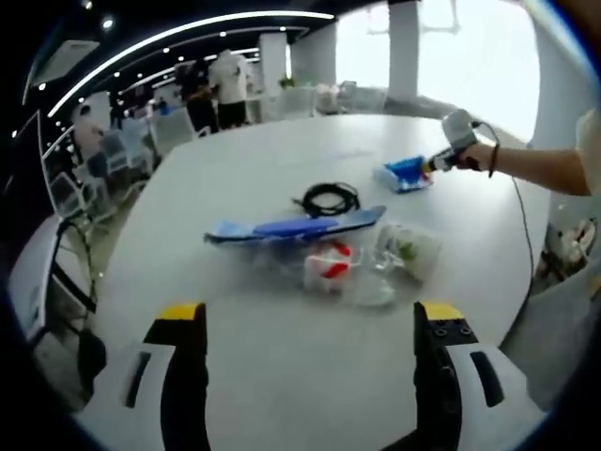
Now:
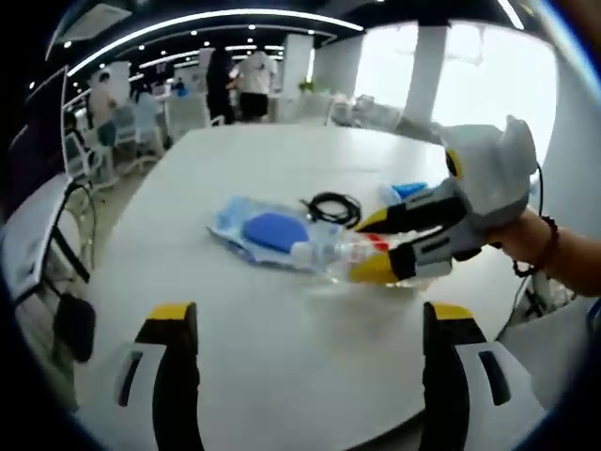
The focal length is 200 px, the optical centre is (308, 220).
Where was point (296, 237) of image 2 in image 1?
hidden
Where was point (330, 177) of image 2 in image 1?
[321, 168]
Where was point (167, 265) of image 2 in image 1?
[169, 285]
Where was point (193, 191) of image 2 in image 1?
[186, 206]
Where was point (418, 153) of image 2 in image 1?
[409, 129]
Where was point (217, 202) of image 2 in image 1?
[210, 213]
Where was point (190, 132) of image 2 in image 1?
[175, 149]
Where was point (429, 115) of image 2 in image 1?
[415, 89]
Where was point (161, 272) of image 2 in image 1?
[164, 294]
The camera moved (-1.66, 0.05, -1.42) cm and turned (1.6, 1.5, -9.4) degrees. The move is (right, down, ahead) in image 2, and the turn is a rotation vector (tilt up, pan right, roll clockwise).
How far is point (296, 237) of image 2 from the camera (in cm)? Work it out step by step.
Same point in image 1: hidden, so can't triangulate
Depth by eye ~ 31.8 cm
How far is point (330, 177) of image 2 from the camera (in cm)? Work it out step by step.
Same point in image 1: (321, 168)
Lens distortion: small
With the camera's turn undone = (321, 168) rotated by (-1.6, -1.5, 9.4) degrees = (323, 176)
Disparity in x = 323 - 330 = -7 px, too small to triangulate
Depth by eye ~ 53.0 cm
